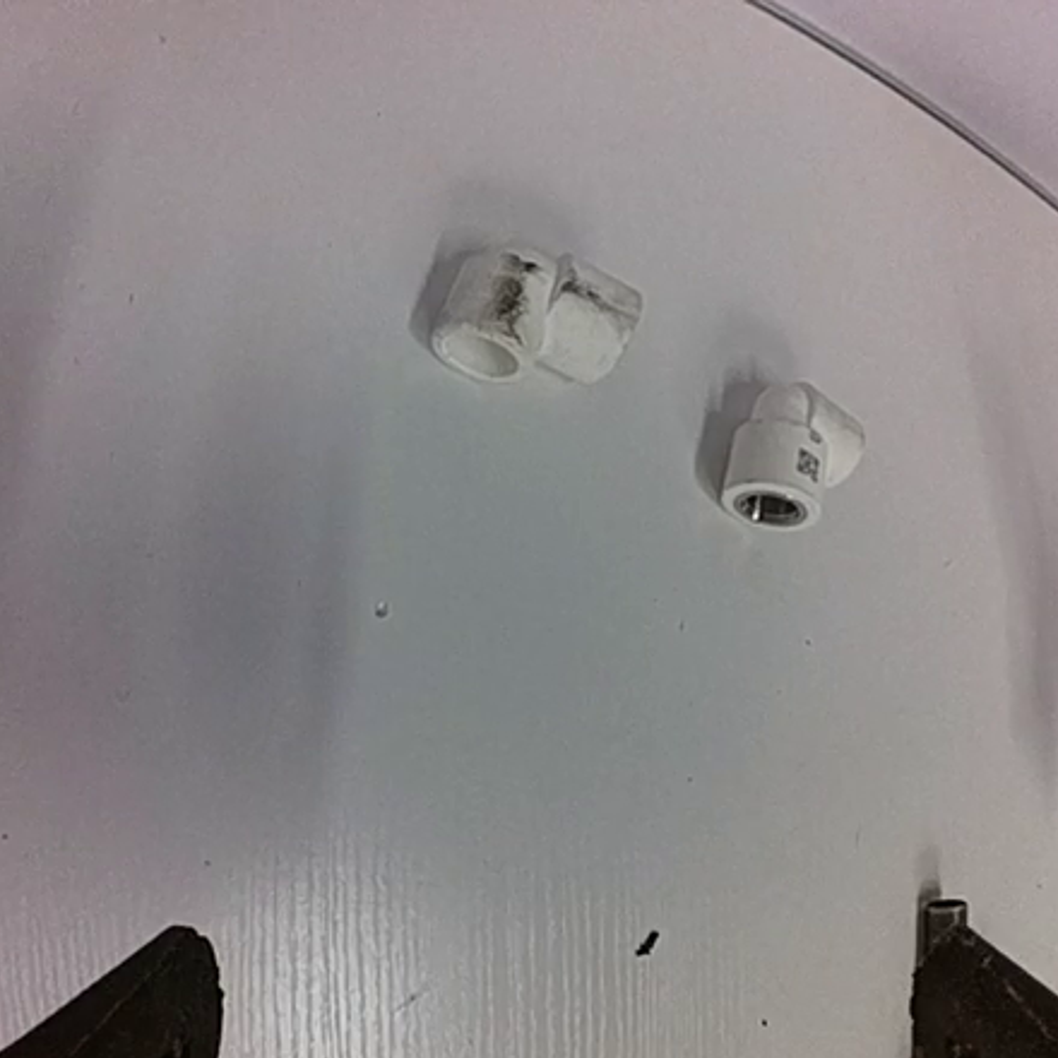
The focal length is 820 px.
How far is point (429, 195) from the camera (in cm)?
27.1
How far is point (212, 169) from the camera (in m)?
0.23
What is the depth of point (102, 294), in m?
0.21
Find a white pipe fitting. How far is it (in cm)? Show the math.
Position in the image: (518, 311)
Opposite edges: (456, 284), (615, 363)
Apparent size = √((615 - 456)² + (363 - 284)²) = 178 px
Physical size ≈ 5.7 cm
Depth = focal length · physical size / apparent size = 820 · 5.7 / 178 = 26.3 cm
